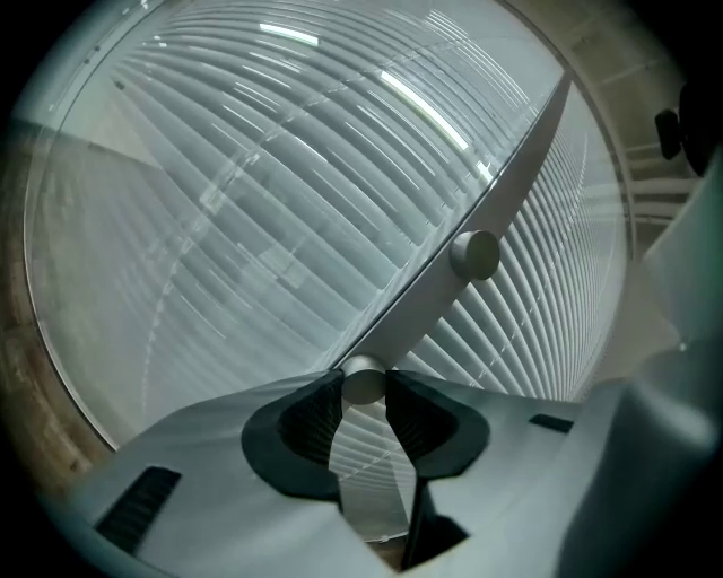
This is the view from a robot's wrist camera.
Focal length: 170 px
Question: Is point <476, 311> nearer than 32 centimetres to the camera or not?
Answer: yes

Question: Is point <218, 245> nearer than 5 centimetres to the camera or not?
Answer: no

Question: Is point <451, 233> nearer than 20 centimetres to the camera or not?
Answer: yes

Question: Is point <255, 224> nearer than 20 centimetres to the camera or not?
Answer: yes

Question: Is point <488, 376> nearer than 14 centimetres to the camera or not?
Answer: no

Question: Is point <281, 299> nearer than 24 centimetres to the camera or not?
Answer: yes

Question: what depth is point <298, 208> at
Report lengths in centimetres.
Answer: 11.5

